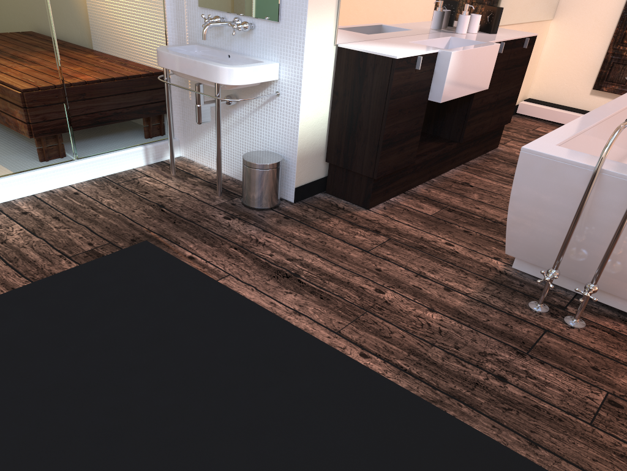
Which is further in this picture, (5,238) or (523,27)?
(523,27)

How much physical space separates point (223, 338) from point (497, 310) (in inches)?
70.3

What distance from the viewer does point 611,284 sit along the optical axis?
7.57ft

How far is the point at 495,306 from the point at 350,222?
0.94 meters

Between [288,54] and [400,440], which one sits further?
[288,54]

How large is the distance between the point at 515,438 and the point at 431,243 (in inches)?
49.8

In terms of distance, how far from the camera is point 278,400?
2.38 ft

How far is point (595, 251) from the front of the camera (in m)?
2.24

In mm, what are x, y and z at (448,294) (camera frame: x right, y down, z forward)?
(604, 164, 2427)

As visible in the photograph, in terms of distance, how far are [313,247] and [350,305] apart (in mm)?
505

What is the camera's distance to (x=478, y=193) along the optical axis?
137 inches

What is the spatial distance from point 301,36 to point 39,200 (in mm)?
1643

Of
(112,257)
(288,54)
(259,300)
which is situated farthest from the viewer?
(288,54)

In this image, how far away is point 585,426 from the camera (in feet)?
5.93

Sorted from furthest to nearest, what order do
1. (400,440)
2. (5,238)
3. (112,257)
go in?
(5,238), (112,257), (400,440)

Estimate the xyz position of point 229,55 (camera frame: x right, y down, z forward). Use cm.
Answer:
(-45, -109, 295)

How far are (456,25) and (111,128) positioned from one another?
7.79ft

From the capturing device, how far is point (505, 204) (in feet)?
11.0

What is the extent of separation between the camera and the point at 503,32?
12.5 ft

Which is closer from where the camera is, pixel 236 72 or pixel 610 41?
pixel 236 72

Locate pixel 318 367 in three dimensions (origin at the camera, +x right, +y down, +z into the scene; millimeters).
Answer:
(8, 159, 786)

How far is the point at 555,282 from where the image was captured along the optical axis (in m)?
2.51

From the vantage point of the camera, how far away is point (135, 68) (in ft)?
10.4
